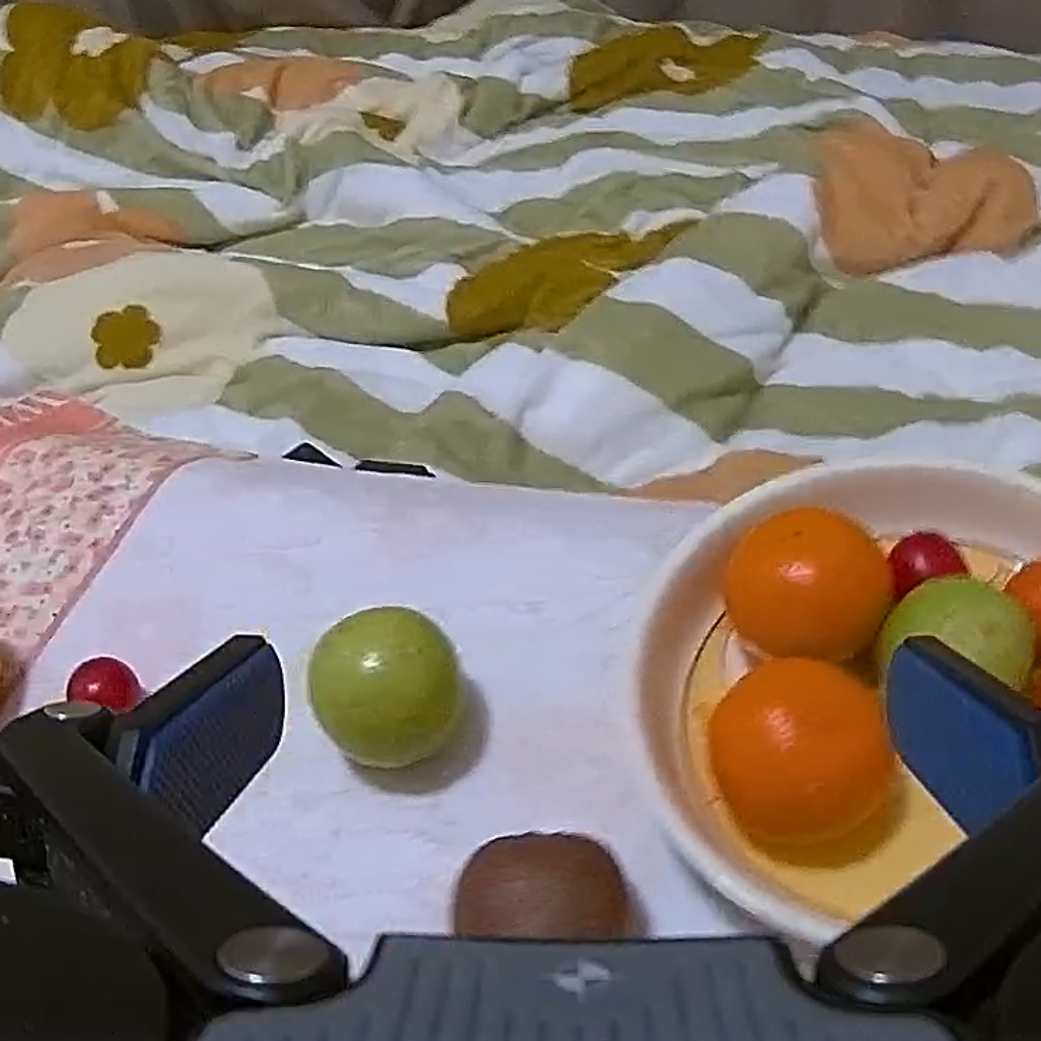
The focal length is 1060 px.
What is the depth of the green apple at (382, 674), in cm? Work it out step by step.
Real size ≈ 5.5 cm
Endpoints: (371, 608), (398, 767)
Apparent size = √((398 - 371)² + (767 - 608)²) = 161 px
Distance from the camera = focal length × real size / apparent size = 1060 × 5.5 / 161 = 36.2 cm
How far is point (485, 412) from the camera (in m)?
0.722
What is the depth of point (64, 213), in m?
1.041
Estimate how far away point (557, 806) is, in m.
0.338
